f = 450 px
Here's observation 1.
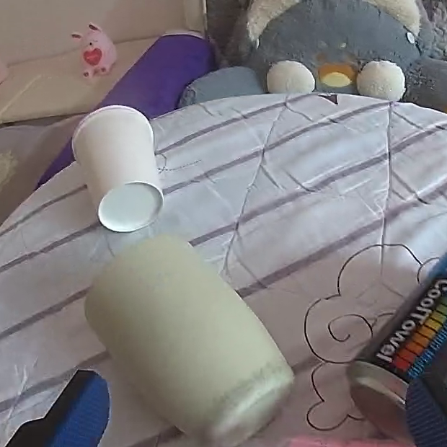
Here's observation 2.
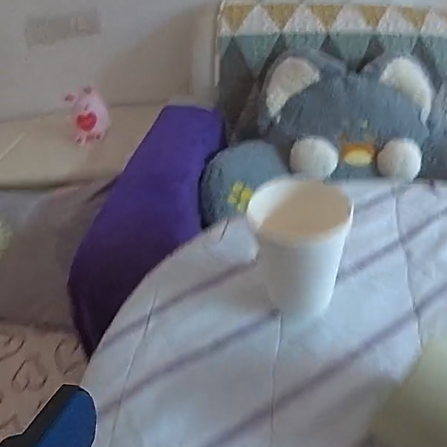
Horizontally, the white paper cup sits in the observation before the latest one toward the left.
